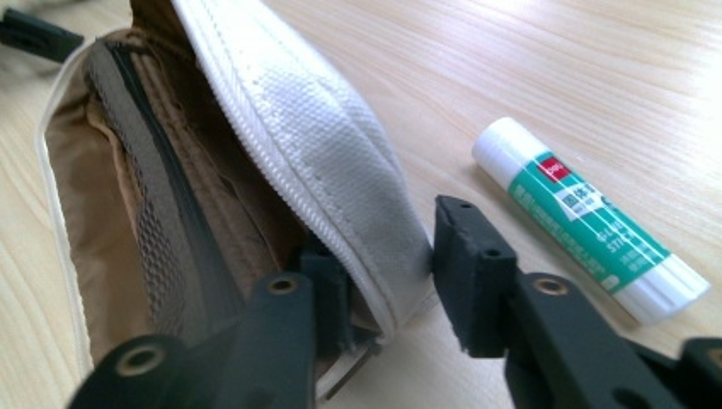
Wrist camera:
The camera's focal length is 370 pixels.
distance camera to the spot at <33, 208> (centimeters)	19.1
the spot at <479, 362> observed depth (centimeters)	13.8
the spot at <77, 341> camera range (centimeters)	15.2
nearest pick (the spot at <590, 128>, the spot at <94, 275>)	spot at <94, 275>
